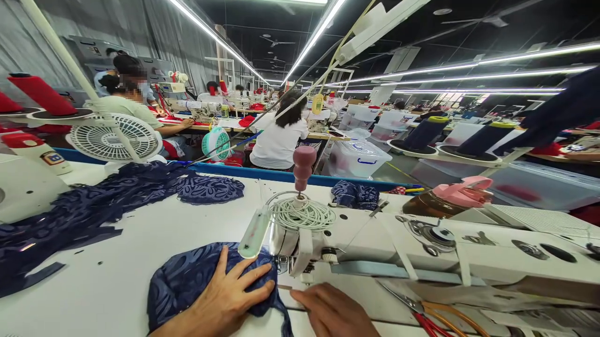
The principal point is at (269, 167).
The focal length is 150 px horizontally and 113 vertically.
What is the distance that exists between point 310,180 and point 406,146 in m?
0.354

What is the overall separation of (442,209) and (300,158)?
61.0 cm

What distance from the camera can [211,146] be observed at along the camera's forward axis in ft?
3.379

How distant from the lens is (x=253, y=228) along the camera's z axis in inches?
7.97

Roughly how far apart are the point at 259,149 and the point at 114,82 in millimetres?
1107

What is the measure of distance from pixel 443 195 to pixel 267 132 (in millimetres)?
886

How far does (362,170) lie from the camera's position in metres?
1.443

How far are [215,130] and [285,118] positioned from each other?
1.737 feet

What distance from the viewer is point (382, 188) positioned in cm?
70.8

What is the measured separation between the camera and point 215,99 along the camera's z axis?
143.1 centimetres

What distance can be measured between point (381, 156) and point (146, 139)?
5.441ft

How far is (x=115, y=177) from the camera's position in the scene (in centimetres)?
48.1

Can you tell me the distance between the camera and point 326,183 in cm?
67.6

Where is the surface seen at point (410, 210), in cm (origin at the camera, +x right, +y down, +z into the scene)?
(48.2, 19.4, 50.5)

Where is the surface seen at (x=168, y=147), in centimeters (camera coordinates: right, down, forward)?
(-90.3, -23.5, 131.9)

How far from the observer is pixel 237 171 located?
725 mm

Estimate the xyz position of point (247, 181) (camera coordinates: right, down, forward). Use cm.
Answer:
(-8.6, 7.2, 57.3)

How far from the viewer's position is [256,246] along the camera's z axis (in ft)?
0.601
